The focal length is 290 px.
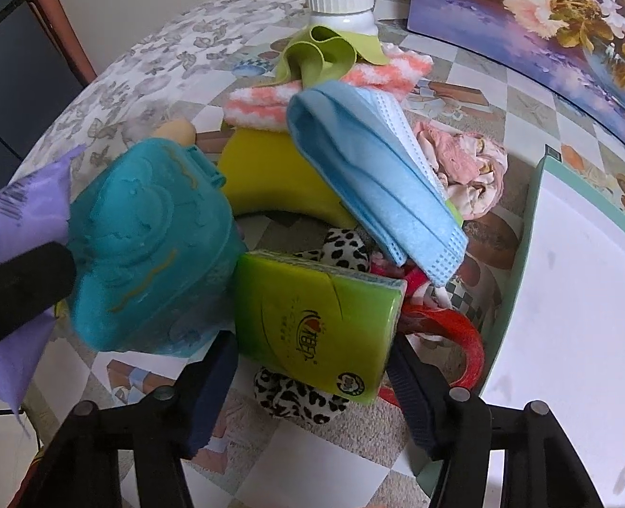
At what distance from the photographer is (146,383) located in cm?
15.2

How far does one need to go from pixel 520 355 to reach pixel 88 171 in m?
0.41

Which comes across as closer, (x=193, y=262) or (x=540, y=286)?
(x=193, y=262)

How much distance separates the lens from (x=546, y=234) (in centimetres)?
16.2

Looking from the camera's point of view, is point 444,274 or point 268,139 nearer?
point 444,274

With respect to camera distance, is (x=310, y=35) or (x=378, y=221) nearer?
(x=378, y=221)

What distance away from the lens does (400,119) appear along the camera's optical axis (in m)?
0.13

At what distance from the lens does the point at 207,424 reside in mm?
74

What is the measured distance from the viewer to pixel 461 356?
0.474 feet

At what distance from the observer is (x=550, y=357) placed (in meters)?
0.13

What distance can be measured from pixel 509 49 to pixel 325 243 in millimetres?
357

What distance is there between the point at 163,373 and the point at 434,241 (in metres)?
0.17

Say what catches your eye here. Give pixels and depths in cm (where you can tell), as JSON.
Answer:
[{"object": "yellow block", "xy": [265, 180], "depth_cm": 16.6}, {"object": "red tape ring", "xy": [465, 342]}, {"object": "white bottle", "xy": [341, 6]}, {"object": "crumpled pink cloth", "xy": [470, 166], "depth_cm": 16.1}]

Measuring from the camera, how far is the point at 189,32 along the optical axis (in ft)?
1.18

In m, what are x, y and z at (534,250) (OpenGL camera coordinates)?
(0.153, 0.003, -0.159)

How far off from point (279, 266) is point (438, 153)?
134 mm

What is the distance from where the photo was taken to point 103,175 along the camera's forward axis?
0.11m

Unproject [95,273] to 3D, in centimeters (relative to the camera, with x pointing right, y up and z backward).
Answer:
(-8.0, -0.7, -8.6)
